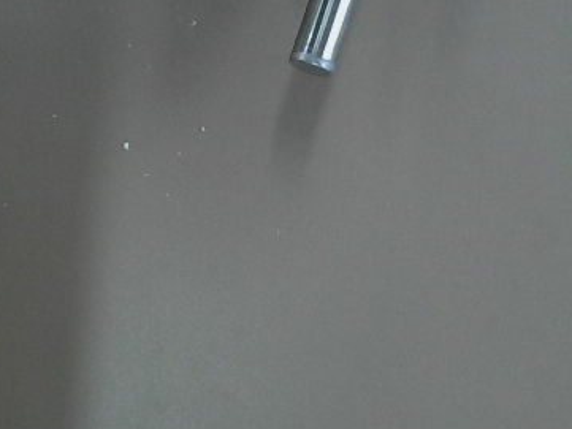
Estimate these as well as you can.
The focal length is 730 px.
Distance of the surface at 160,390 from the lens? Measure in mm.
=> 361 millimetres or so.
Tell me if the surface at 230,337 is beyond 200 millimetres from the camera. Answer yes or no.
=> yes
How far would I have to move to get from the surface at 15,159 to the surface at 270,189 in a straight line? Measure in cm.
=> Best guess: 12.3 centimetres.
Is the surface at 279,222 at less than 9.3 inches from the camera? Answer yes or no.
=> no
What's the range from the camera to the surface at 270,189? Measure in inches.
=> Close to 13.9 inches.
